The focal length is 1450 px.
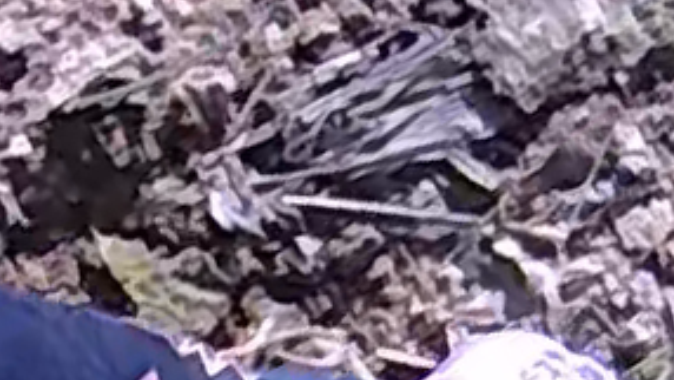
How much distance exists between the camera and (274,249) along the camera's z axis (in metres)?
0.567

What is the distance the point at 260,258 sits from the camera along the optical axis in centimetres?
56.9

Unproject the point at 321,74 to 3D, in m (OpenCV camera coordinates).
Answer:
(-0.006, -0.045, 0.571)

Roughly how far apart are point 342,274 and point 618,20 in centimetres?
14.5

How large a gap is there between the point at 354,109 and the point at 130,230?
0.096m

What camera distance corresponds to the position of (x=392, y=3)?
0.579m

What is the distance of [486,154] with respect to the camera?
0.561 m

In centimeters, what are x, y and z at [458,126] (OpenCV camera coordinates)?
(4.7, -2.5, 56.0)

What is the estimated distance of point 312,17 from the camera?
57.7 centimetres

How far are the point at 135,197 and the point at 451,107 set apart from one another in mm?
124

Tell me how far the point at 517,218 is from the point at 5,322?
0.959 ft

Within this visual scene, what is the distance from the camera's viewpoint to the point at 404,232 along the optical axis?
1.841ft

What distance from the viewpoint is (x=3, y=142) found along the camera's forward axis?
0.544 m

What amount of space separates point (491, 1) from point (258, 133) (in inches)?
4.06

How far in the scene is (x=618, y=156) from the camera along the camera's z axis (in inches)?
21.56

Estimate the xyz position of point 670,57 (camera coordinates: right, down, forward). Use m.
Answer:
(0.131, -0.052, 0.563)

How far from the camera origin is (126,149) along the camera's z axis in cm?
55.1

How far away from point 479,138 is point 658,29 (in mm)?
84
